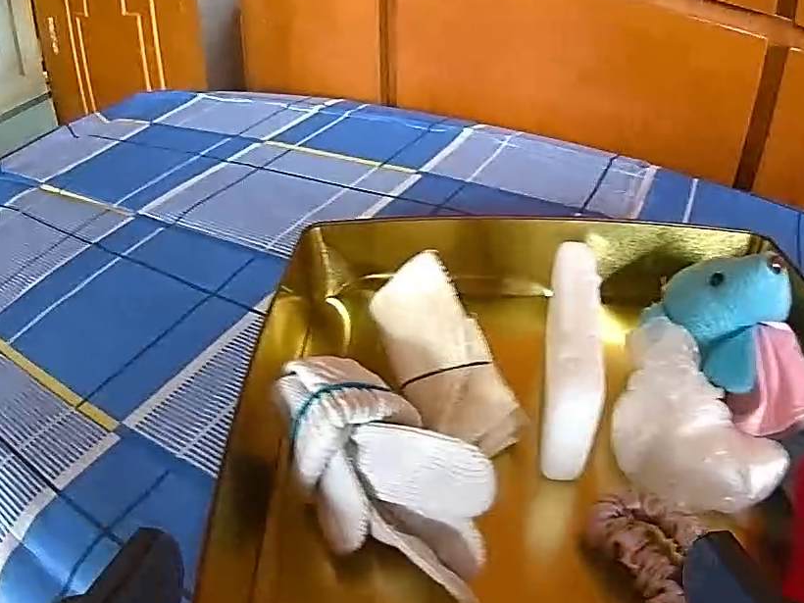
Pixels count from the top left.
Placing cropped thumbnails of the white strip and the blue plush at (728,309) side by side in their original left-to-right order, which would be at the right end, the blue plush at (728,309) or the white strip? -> the blue plush
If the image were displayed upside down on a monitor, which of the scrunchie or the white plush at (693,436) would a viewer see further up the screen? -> the scrunchie
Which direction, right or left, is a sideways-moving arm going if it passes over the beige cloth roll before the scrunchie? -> right
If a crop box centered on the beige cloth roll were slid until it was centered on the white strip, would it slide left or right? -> right
